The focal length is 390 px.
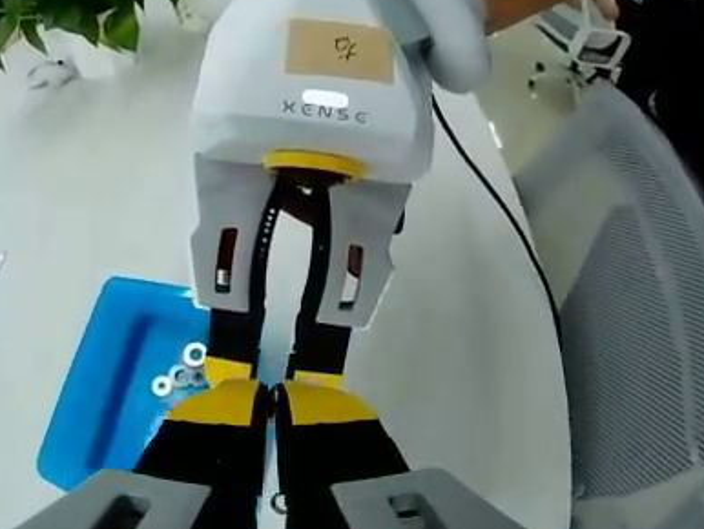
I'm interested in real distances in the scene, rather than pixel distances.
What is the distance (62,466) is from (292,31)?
29.0 centimetres

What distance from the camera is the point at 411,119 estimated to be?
8.3 centimetres

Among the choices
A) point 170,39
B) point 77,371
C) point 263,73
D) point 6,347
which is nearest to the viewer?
point 263,73

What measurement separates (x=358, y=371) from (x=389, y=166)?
0.222m

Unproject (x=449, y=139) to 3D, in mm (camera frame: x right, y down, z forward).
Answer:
(126, -149, 454)

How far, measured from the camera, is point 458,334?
0.312m

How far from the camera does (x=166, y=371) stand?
0.878ft

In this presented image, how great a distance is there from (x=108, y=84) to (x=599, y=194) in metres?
0.725

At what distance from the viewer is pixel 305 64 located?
0.077 meters

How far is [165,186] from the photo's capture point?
1.240 ft

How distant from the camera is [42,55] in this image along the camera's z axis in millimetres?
474

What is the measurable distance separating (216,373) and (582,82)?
101.03 inches

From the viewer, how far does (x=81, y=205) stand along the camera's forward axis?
0.353 meters

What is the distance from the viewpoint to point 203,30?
62.3 cm

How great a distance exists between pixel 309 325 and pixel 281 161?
0.086m

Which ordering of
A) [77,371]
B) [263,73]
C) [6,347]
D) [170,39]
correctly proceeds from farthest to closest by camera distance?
[170,39]
[6,347]
[77,371]
[263,73]

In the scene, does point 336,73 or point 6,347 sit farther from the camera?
point 6,347

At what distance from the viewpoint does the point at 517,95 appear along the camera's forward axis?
1.954m

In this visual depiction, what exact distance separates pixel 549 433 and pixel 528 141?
5.800 ft

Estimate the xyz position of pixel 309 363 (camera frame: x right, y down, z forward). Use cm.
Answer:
(-1.7, 4.2, 16.0)

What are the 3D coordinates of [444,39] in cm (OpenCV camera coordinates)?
(2.6, -5.5, 8.4)

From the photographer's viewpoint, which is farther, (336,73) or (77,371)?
(77,371)

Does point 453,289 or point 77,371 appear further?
point 453,289
